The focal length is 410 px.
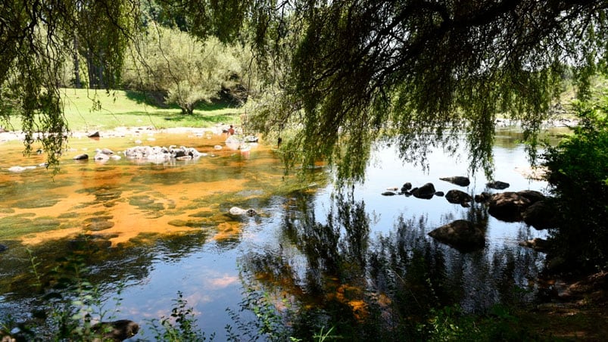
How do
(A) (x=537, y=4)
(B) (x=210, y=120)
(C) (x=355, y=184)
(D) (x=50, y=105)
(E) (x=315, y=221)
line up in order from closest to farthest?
(D) (x=50, y=105) < (A) (x=537, y=4) < (E) (x=315, y=221) < (C) (x=355, y=184) < (B) (x=210, y=120)

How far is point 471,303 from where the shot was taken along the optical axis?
5.65 metres

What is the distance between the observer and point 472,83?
620cm

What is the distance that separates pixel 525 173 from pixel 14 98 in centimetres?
1602

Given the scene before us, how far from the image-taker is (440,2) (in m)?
4.68

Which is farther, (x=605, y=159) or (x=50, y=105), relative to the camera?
(x=605, y=159)

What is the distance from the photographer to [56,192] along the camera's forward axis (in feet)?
41.1

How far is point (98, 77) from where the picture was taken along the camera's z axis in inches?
191

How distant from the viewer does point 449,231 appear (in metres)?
8.61

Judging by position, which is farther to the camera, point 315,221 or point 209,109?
point 209,109

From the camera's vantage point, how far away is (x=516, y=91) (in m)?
7.00

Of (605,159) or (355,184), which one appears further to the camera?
(355,184)

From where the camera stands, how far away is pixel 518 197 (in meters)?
11.0

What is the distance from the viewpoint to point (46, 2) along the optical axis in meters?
3.61

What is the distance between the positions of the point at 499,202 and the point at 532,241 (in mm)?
2754

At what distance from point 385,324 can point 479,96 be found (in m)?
4.27

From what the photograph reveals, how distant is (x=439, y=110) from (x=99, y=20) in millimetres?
4994

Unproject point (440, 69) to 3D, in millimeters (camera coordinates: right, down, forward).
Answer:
(1822, -1362, 5449)

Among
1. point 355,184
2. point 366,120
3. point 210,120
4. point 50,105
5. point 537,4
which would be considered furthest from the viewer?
point 210,120

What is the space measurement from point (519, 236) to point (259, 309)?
6.64 meters

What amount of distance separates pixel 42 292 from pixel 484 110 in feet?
25.8

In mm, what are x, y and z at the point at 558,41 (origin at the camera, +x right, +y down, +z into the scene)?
(3848, -1964, 6164)

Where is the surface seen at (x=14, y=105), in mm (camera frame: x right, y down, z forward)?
(-2860, -646, 4020)
